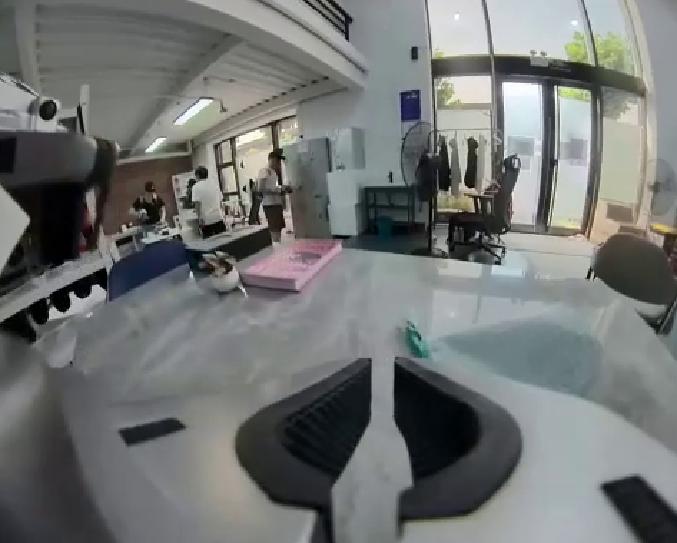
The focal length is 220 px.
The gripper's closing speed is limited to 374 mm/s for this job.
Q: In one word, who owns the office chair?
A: Unknown
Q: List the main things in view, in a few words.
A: Gripper, table, pink book-like item, fan, chairs, hanging clothes, people, glass doors
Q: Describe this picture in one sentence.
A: A black-jawed gripper is held over a glossy pale table with a pink book-like item on it, in a bright room with a few people in the background and tall glass doors.
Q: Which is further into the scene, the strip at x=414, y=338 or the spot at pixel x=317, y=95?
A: spot at pixel x=317, y=95
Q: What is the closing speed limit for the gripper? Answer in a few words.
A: 374 mm/s
